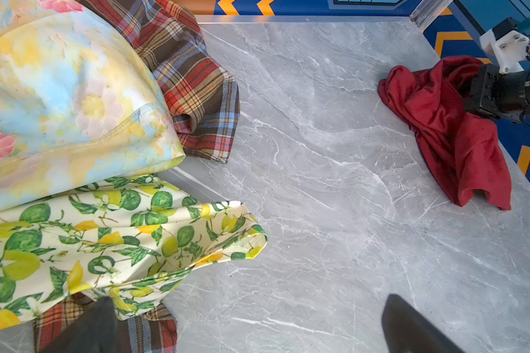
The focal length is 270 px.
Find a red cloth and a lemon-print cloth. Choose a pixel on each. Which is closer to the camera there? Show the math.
Red cloth: pixel (454, 136), depth ≈ 48.5 cm
Lemon-print cloth: pixel (118, 238), depth ≈ 25.1 cm
Comparison: 25.1 < 48.5
Closer to the camera: lemon-print cloth
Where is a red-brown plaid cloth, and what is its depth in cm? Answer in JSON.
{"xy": [158, 26], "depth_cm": 38.6}
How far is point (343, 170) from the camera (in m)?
0.43
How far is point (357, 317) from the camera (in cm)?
34.1
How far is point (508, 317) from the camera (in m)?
0.41
